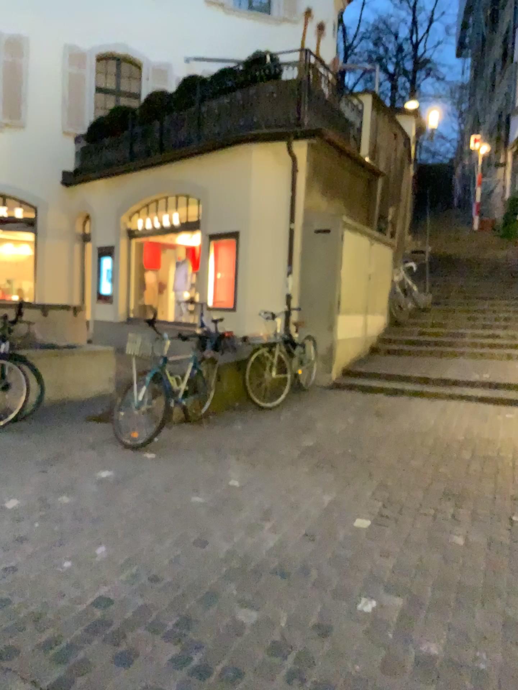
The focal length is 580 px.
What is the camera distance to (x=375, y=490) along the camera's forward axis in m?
3.84

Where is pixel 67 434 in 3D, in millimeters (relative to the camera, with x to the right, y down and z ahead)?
(-1619, 821, 4906)

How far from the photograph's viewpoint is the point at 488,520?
3406 millimetres

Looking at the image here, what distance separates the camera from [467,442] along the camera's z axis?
4820 millimetres

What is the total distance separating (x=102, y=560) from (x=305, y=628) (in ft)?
3.52

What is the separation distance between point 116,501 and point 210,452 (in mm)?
1099

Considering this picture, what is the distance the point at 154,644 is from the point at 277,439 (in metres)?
2.72

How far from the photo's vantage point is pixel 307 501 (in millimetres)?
3648

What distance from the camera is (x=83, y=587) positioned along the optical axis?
102 inches

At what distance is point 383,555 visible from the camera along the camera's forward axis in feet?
9.72

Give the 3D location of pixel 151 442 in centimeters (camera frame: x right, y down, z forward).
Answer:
(-87, 85, 469)

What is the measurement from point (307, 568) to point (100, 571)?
0.99 metres

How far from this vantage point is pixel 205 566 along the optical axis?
2.82 metres

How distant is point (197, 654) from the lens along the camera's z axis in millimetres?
2186

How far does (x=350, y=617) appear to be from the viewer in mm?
2426

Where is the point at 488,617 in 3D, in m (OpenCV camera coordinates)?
(0.98, 1.19, 2.45)

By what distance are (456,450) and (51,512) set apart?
3076 millimetres
